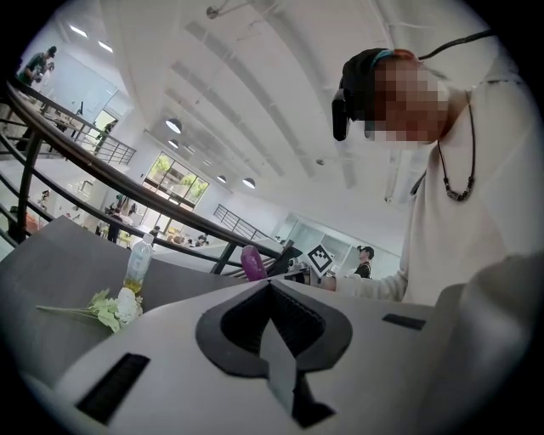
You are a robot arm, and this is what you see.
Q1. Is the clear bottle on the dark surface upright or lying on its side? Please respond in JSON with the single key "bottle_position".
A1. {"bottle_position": "upright"}

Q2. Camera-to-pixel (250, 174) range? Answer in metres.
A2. Around 6.6 m

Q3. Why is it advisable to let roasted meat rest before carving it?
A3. Resting allows the meat to retain more of its juices when it is carved.

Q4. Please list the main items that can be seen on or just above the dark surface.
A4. A white flower with green leaves, a clear bottle and a purple eggplant-like object can be seen.

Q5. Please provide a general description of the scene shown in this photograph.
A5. The photograph shows a bright indoor space with a high white ceiling, hanging lamps and curved dark railings, seen through a wide-angle lens. A person in a light-coloured top, wearing headgear, stands close by on the right beside a dark surface on which several items rest. Other people are visible in the background.

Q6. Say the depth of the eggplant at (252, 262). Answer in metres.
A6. Around 0.3 m

